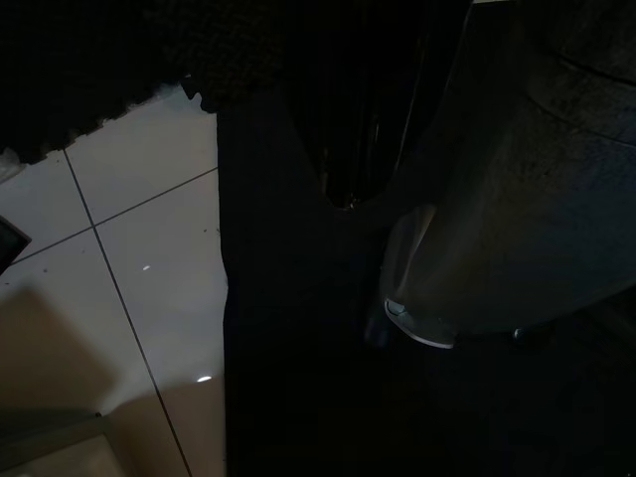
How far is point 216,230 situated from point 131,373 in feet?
0.863

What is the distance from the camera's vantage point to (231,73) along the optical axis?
0.682 m

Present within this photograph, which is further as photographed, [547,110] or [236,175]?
[236,175]

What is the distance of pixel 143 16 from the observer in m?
0.572

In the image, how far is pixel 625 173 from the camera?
4.29 inches

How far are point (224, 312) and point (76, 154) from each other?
0.407 meters

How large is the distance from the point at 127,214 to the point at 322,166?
679mm

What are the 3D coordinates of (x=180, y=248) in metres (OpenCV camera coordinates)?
(-0.235, 0.006, 0.660)

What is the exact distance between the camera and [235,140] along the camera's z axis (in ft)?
2.319

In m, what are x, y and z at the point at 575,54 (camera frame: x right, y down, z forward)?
(0.070, -0.052, 0.105)

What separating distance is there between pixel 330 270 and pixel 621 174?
541 mm

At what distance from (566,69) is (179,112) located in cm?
72.6

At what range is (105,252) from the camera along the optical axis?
66.0cm

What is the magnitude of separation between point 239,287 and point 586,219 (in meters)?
0.561

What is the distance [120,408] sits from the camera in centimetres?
59.5

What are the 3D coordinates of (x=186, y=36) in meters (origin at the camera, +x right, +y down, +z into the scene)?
(-0.209, -0.330, 0.608)

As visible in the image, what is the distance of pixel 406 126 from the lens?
0.074 m

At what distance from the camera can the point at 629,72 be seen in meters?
0.097

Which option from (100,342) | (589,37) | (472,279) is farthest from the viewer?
(100,342)

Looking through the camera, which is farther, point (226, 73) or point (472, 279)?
point (226, 73)

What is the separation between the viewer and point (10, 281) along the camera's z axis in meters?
0.644

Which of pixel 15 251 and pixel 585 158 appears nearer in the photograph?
pixel 585 158

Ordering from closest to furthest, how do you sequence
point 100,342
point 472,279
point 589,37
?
point 589,37, point 472,279, point 100,342
